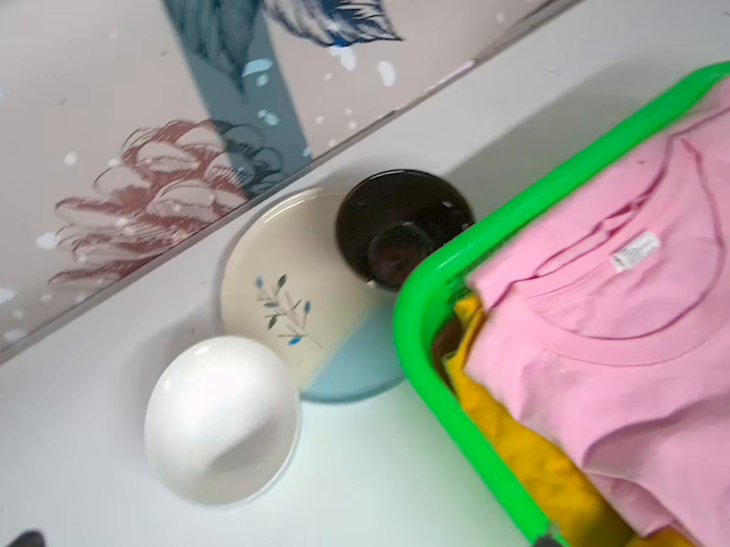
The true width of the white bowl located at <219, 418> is 0.119 m.
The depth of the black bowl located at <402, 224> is 0.437 m.
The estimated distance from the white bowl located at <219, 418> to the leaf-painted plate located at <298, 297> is 0.123 m.
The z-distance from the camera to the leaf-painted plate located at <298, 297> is 0.450 m.
